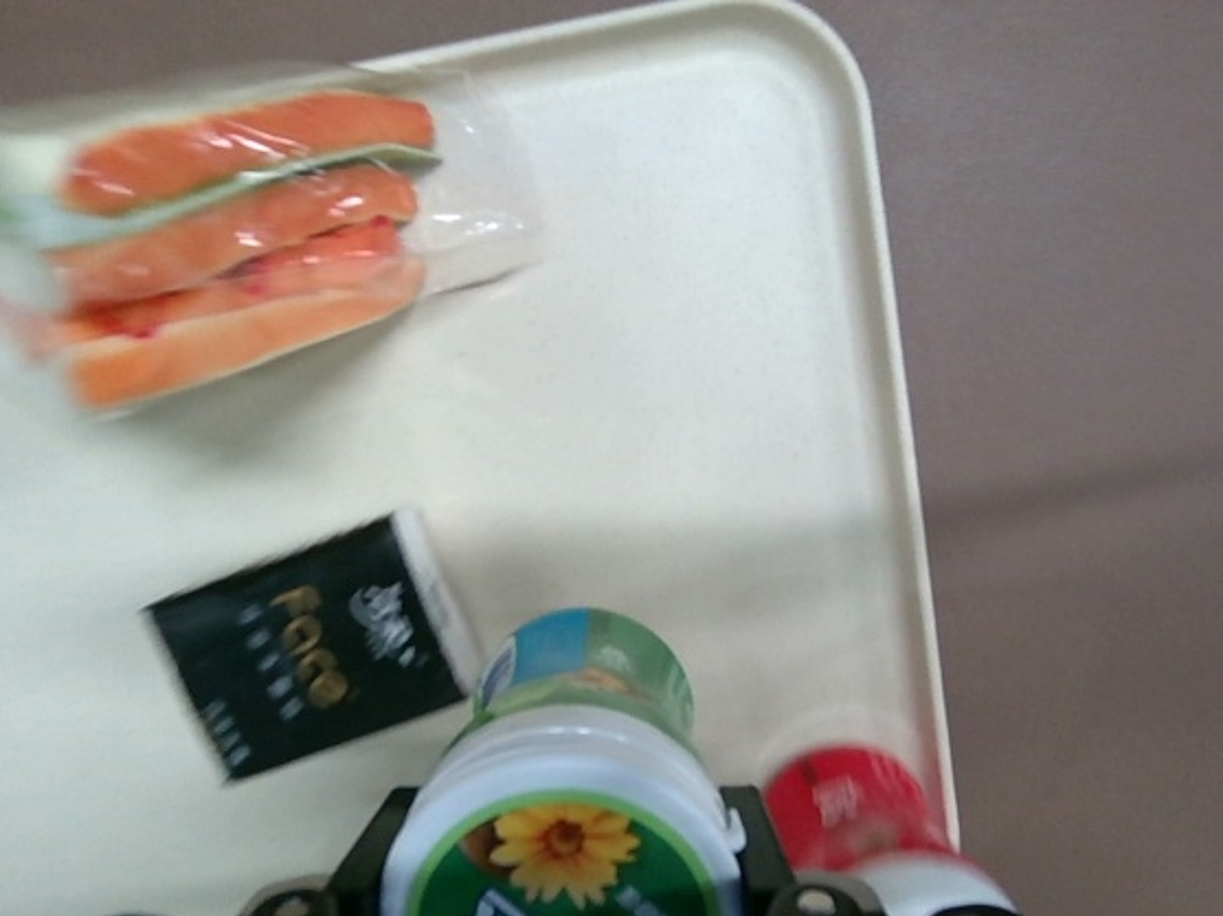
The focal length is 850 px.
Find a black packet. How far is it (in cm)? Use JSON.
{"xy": [308, 651], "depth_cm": 22.8}
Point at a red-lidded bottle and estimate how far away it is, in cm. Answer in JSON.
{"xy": [859, 813], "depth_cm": 21.9}
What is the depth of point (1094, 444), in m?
0.24
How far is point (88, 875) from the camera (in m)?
0.26
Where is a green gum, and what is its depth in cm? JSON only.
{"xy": [560, 879], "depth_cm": 12.1}
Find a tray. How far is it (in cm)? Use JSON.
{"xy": [690, 328], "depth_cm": 23.0}
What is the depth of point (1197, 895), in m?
0.26
